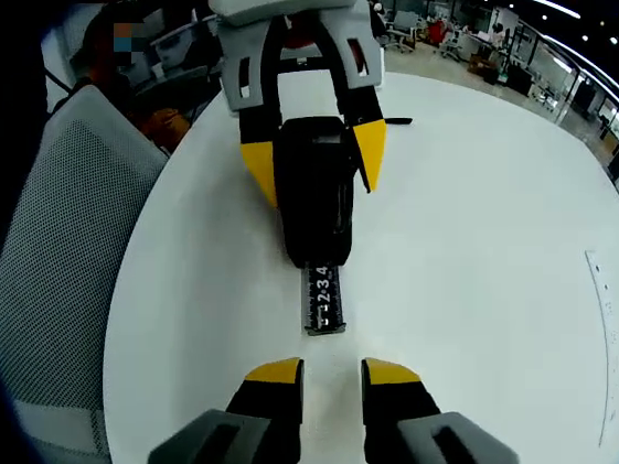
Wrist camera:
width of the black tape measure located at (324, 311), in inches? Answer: approx. 0.9 inches
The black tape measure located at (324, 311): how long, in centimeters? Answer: approx. 4.6 centimeters
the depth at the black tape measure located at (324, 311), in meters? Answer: approx. 0.144 meters
